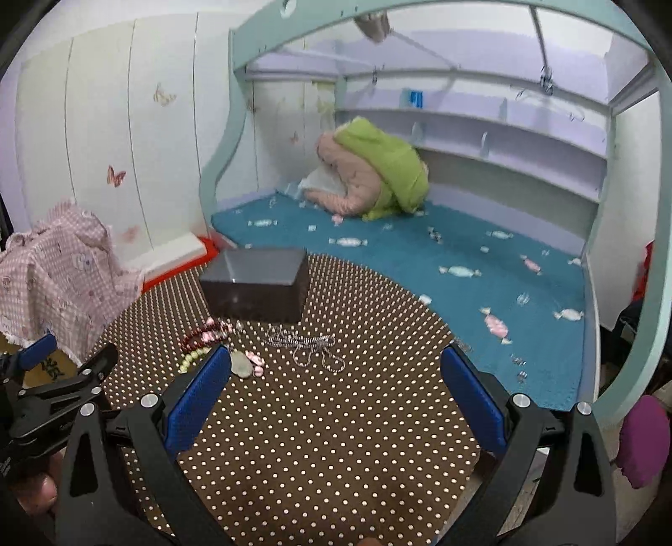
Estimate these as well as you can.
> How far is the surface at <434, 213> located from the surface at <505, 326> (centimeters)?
94.7 cm
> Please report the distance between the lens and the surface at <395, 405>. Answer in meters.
0.243 m
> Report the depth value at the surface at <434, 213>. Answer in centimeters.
146.0 cm
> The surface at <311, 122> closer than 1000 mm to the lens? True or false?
False
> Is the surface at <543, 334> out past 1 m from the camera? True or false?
False
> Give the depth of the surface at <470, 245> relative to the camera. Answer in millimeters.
1114 mm
